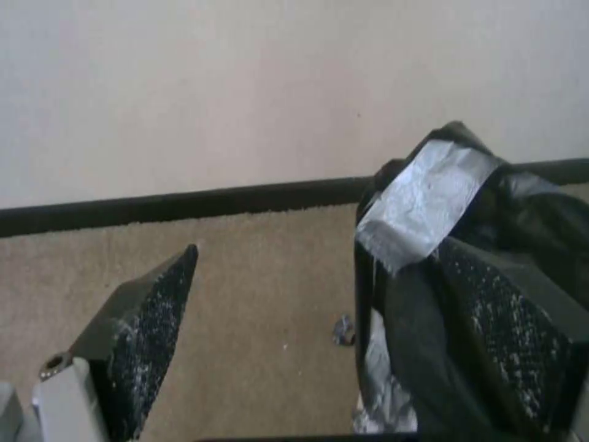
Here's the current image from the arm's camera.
Operator: What's the camera depth reading for pixel column 259, row 129 (cm)?
Robot: Around 52.3 centimetres.
Operator: What's the camera depth reading for pixel column 226, row 345 (cm)?
Robot: Around 50.0 centimetres.
Operator: What's the camera depth reading for pixel column 355, row 112 (cm)?
Robot: Around 52.8 centimetres.
